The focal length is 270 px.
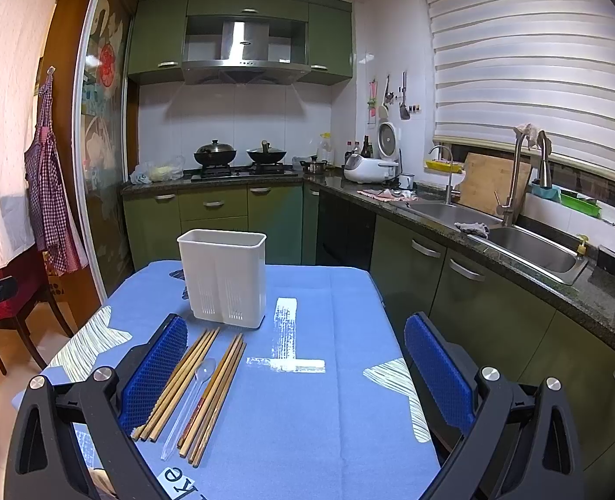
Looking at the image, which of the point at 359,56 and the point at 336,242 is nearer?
the point at 336,242

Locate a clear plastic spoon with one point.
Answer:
(190, 400)

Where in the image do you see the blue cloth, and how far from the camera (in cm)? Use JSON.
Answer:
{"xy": [317, 413], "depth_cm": 29.4}

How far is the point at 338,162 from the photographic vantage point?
2.257 metres

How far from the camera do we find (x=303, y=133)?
2265 mm

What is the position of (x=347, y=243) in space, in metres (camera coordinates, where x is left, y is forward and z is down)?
(-0.205, 1.363, -0.034)

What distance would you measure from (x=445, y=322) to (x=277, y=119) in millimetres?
2061

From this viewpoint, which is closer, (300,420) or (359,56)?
(300,420)

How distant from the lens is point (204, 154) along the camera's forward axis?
1.700m

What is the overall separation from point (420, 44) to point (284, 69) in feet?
3.156

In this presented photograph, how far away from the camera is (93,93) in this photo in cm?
89.4

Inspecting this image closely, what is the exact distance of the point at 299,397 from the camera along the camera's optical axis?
31.9 cm

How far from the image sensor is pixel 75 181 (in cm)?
84.0

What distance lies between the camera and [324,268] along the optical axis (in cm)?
68.8

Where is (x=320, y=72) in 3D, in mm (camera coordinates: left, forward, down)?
(-120, 1749, -1374)

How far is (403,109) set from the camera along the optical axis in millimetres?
1532

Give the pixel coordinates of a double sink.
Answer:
(524, 246)

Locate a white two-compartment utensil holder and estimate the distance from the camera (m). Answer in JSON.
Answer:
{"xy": [224, 276], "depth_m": 0.413}

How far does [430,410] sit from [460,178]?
1.103 metres

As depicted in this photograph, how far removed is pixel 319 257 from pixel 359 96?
1.313m

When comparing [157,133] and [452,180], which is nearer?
[452,180]
